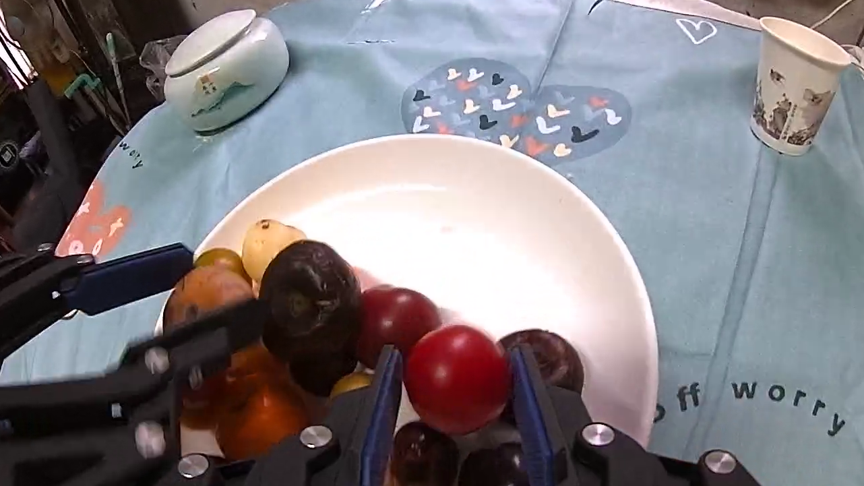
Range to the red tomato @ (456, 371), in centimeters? 10.5
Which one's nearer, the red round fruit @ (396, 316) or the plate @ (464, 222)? red round fruit
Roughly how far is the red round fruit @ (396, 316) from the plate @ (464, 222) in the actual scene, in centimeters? 7.8
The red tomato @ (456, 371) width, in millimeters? 29
